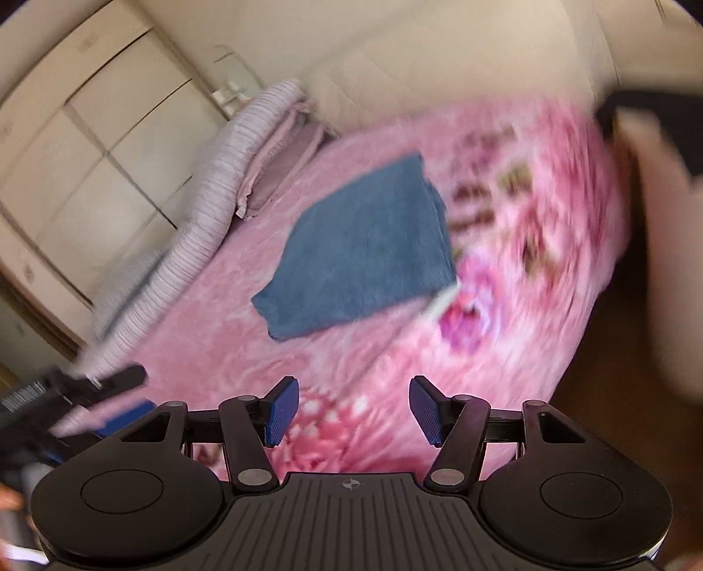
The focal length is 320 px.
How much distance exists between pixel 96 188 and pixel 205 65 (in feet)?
3.68

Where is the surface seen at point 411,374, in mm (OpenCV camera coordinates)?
(62, 71, 307)

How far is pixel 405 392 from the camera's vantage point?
11.95 inches

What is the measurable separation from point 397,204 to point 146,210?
2.19m

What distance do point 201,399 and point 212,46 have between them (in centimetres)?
192.4

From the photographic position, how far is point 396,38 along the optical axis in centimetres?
57.5

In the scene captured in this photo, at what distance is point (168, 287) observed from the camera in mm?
906

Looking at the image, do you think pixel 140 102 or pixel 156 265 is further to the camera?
pixel 140 102

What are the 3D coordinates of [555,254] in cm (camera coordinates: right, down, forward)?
(27.4, -6.2, 36.2)

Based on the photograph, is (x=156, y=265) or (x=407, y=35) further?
(x=156, y=265)

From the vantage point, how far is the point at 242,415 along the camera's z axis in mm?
81

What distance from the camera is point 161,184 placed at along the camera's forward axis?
1.90 meters

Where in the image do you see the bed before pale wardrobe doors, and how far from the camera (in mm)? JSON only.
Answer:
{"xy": [88, 145], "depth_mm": 1521}

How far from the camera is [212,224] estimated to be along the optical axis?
0.91 m

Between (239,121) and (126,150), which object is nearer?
(239,121)

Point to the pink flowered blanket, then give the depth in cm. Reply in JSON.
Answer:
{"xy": [505, 308], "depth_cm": 33.9}

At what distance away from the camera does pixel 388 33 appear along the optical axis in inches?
23.18

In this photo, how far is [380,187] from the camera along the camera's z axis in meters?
0.41

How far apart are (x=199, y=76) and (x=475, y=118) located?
2200 millimetres
